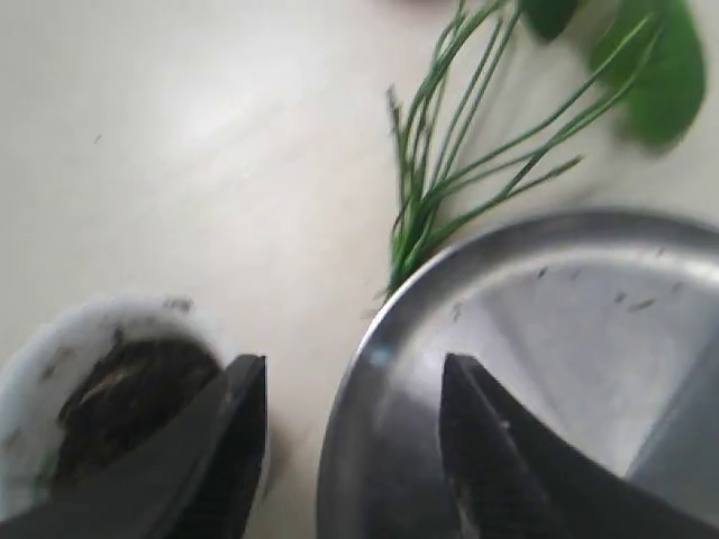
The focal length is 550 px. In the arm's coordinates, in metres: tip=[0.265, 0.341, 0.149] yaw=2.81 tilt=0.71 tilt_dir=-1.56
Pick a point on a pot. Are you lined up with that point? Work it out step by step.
Pot: pixel (34, 371)
Where the gripper would land if lowered straight down: (439, 409)
Error right in the picture ~ -0.158 m
Error up in the picture ~ 0.011 m
Picture right, in the arm's axes = (cos(yaw), sin(yaw)) = (cos(2.81), sin(2.81)) = (-0.946, 0.326)
Picture up, in the arm's axes = (-sin(yaw), cos(yaw)) = (-0.326, -0.946)
Move = error right * picture right + error up * picture up = -0.158 * (-0.946, 0.326) + 0.011 * (-0.326, -0.946) = (0.146, -0.062) m
New position = tip + move = (0.265, 0.341) + (0.146, -0.062) = (0.411, 0.279) m
Length of the move = sqrt(0.146**2 + (-0.062)**2) = 0.159 m
Lined up (within 0.02 m)? 0.159 >= 0.02, so no
